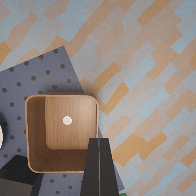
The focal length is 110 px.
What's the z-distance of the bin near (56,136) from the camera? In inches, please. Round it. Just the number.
12

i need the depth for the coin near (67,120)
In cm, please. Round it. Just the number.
29

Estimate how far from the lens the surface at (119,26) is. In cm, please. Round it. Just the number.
28

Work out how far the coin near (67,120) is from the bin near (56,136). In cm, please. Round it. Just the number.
6

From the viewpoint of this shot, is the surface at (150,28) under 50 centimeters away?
yes

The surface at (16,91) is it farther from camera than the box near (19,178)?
yes

